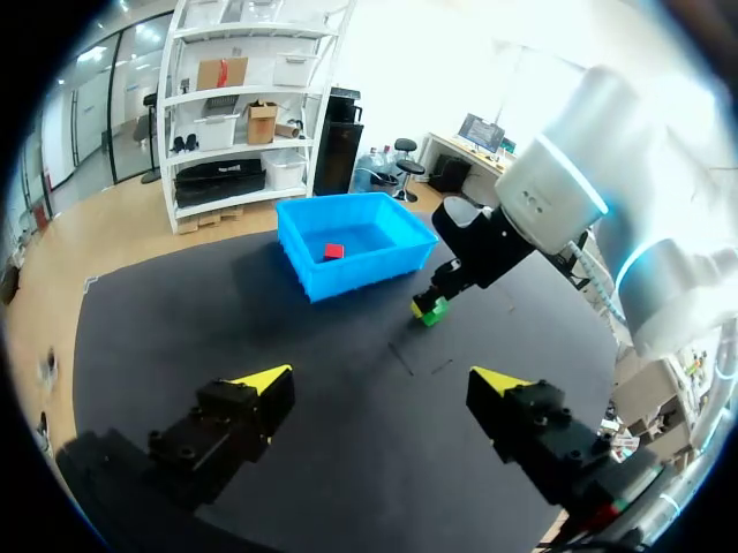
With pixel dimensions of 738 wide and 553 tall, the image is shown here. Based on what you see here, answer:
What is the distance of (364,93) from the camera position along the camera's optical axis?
1722 mm

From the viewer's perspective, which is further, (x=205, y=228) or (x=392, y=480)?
(x=205, y=228)

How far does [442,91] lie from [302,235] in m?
2.73

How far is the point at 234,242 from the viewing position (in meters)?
0.37

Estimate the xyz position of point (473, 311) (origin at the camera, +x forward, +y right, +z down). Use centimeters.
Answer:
(39.6, 16.1, 5.1)

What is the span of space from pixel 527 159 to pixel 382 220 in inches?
13.94

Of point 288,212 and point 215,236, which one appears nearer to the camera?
point 288,212

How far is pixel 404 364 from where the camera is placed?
0.29m

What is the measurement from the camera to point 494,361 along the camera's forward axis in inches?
12.94

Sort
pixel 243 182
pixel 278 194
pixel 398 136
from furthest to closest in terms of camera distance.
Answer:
pixel 398 136
pixel 278 194
pixel 243 182

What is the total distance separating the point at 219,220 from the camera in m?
1.43

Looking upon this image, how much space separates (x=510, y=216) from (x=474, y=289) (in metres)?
0.27

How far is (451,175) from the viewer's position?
2704mm

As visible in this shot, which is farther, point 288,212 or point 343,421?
point 288,212

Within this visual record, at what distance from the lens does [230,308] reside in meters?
0.28

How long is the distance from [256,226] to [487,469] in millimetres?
1744

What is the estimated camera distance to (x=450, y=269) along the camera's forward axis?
0.27 meters

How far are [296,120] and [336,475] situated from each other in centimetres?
207.4

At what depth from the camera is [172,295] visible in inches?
10.19

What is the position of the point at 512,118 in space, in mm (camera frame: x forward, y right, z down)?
(2246, 1707, -2110)

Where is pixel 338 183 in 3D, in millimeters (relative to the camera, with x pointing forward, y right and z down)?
(2025, -370, -877)

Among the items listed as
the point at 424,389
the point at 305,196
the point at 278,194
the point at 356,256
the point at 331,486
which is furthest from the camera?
the point at 305,196

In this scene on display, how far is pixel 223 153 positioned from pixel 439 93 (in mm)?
2283
